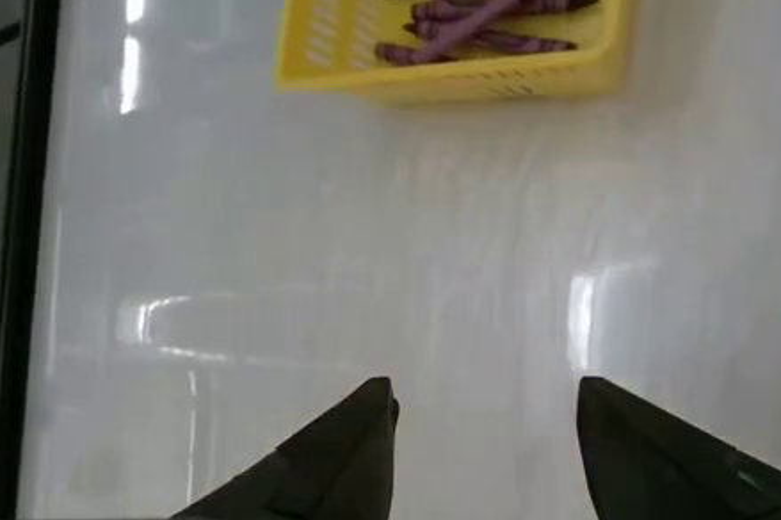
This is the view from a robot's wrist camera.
What is the two-direction offset between the gripper axis and the yellow tray located at 454,43, in inches?

left by 0.0, up by 3.1

